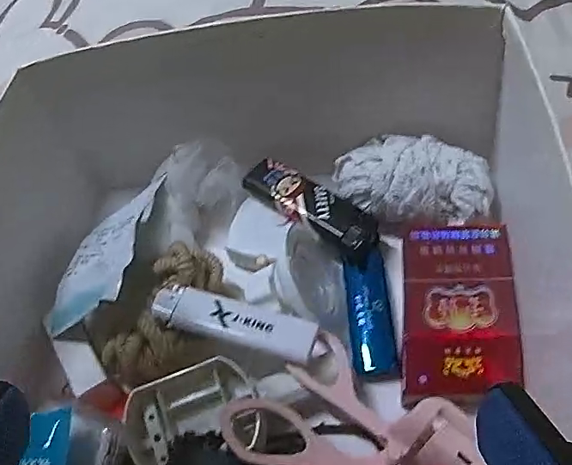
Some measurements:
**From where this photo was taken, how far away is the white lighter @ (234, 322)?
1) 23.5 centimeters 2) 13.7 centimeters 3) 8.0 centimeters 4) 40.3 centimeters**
1)

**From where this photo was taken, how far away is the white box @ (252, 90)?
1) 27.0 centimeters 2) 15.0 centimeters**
1)

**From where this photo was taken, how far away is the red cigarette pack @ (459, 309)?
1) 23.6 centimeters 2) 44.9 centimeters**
1)

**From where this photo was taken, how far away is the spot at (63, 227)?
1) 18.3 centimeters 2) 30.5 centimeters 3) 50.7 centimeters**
2)

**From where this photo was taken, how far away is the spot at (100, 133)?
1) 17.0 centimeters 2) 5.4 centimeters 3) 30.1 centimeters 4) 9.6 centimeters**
3)

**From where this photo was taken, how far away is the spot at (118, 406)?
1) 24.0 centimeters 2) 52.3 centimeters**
1)

